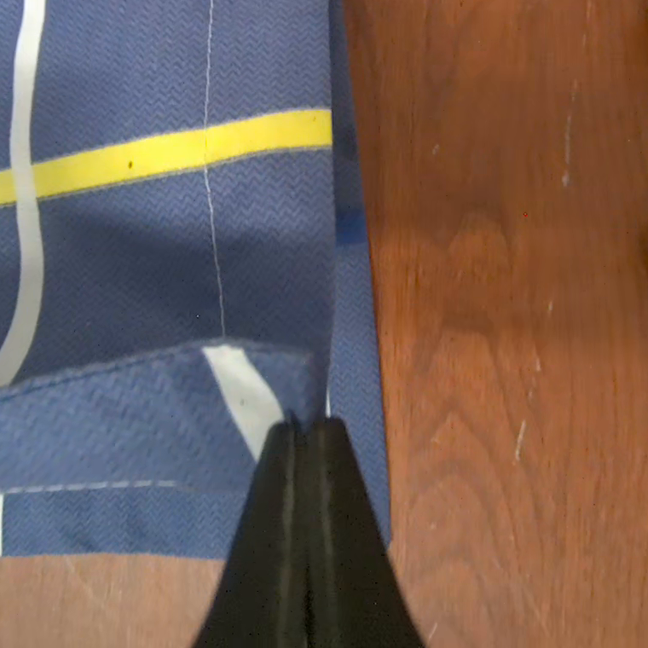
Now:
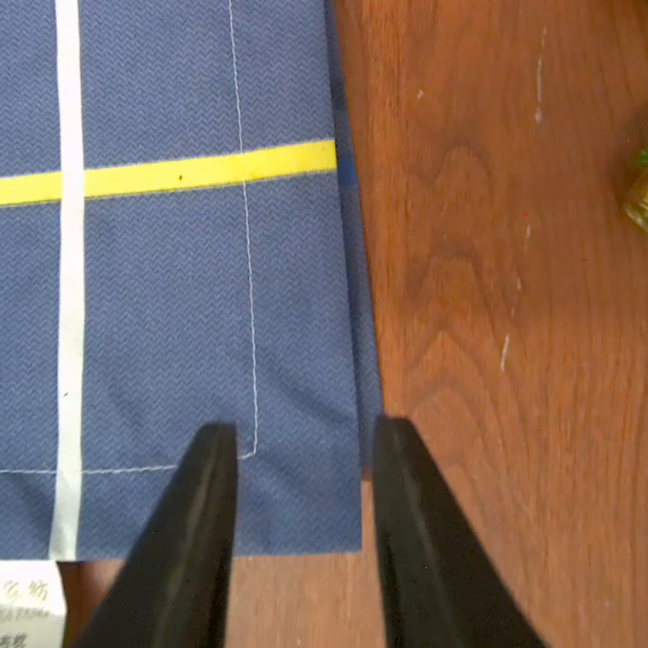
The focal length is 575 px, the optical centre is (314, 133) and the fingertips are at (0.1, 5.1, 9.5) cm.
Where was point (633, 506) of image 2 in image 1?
out of view
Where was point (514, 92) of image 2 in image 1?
[540, 151]
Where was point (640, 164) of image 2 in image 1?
out of view
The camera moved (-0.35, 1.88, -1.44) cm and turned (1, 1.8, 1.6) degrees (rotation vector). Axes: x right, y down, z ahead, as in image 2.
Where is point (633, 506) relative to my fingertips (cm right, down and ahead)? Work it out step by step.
Same point in image 1: out of view, so can't triangulate
Estimated depth ≈ 16.6 cm
Right of the camera ≈ 9.3 cm
Down from the camera ≈ 10.1 cm
Offset = (right, down, depth) - fingertips = (9.3, 10.1, 16.6) - (0.1, 5.1, 9.5) = (9.2, 5.0, 7.1) cm
Would the fingertips close on that exact spot? no
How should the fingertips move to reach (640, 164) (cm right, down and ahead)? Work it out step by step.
Same point in image 1: out of view, so can't triangulate
Estimated depth ≈ 16.9 cm
Right of the camera = (x - centre x) * depth / focal length = (640 - 314) * 16.9 / 575 = 9.6 cm
Down from the camera = (y - centre y) * depth / focal length = (164 - 133) * 16.9 / 575 = 0.9 cm
Offset = (right, down, depth) - fingertips = (9.6, 0.9, 16.9) - (0.1, 5.1, 9.5) = (9.5, -4.2, 7.4) cm
Would the fingertips close on that exact spot? no
